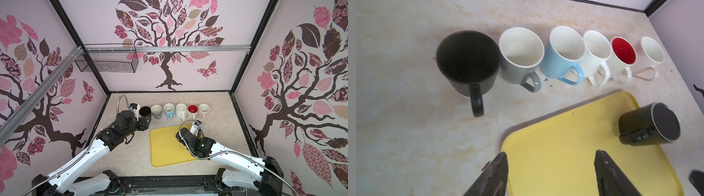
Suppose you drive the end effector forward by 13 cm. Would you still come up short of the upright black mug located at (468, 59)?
yes
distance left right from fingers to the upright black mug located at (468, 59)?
left: 15.6 cm
